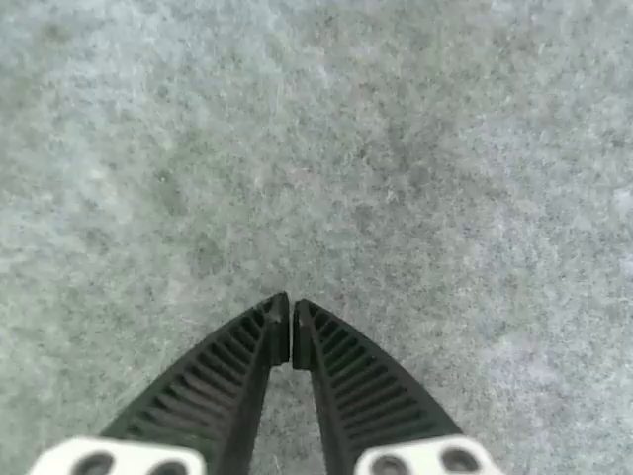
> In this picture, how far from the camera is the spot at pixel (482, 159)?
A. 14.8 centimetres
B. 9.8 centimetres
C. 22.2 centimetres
A
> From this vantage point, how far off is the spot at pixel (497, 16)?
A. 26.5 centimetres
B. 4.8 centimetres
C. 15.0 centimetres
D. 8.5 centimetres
C
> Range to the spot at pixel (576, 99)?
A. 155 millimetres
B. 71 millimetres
A
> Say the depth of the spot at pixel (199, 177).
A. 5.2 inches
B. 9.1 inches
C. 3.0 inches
A
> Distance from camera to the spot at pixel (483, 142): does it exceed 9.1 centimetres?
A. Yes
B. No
A
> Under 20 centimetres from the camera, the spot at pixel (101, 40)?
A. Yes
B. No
A
